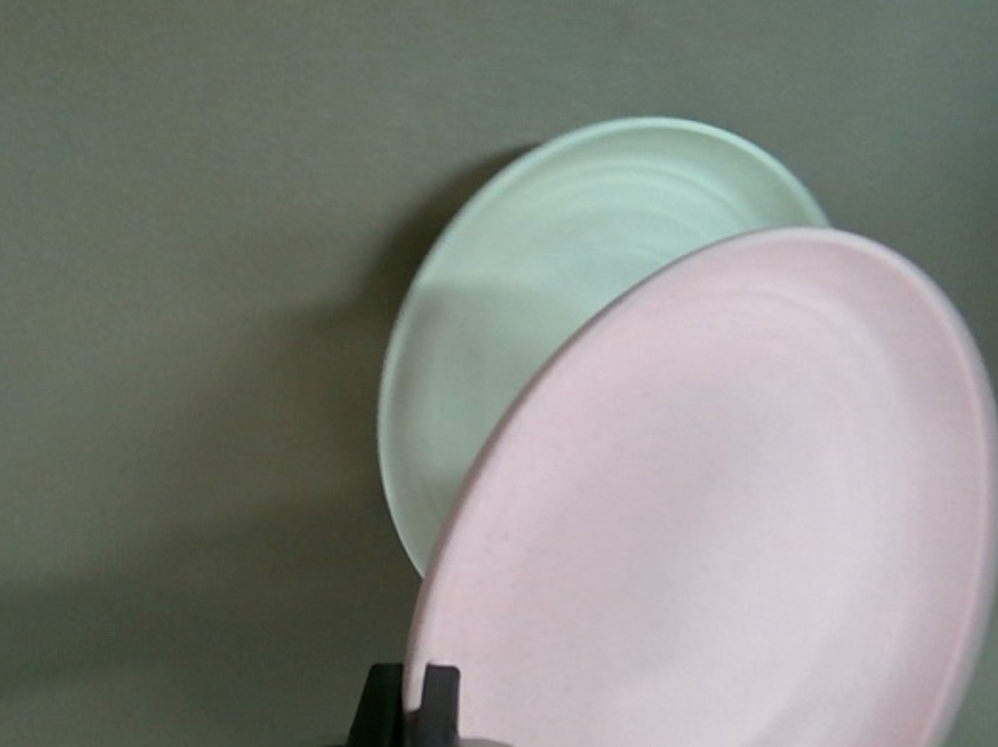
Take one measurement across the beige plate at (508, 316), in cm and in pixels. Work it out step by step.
Physical span ≈ 15.7 cm
Edge pixels: (377, 444), (736, 136)
Span in pixels = √((736 - 377)² + (444 - 136)²) = 473 px
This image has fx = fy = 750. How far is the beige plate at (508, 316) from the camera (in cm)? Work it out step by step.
Depth = focal length × physical span / span in pixels = 750 × 15.7 / 473 = 24.9 cm
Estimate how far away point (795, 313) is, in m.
0.17
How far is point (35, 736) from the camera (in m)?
0.24
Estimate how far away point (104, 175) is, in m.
0.20
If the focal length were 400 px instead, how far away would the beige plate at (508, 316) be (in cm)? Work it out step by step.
Depth = focal length × physical span / span in pixels = 400 × 15.7 / 473 = 13.3 cm
